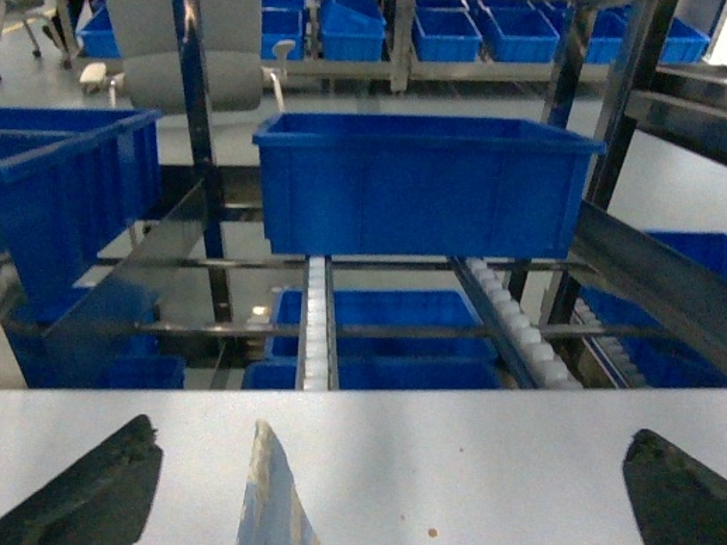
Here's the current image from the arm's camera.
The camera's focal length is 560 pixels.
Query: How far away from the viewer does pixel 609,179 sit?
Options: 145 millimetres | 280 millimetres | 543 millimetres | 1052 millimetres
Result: 1052 millimetres
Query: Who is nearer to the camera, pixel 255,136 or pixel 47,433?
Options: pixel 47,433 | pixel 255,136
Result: pixel 47,433
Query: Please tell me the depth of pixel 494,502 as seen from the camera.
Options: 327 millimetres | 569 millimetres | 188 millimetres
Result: 327 millimetres
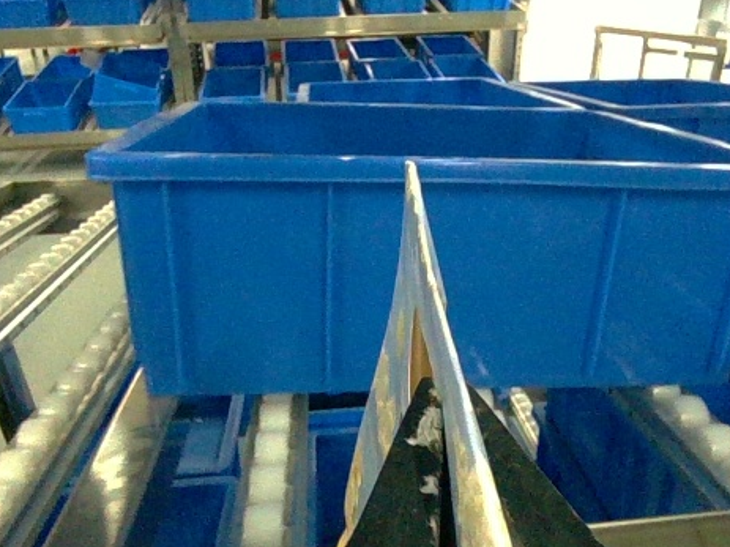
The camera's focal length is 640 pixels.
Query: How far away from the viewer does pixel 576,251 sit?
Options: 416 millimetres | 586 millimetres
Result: 416 millimetres
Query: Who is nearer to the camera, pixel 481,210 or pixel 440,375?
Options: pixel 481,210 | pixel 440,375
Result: pixel 440,375
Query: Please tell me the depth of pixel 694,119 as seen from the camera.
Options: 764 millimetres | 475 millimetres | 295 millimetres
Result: 764 millimetres
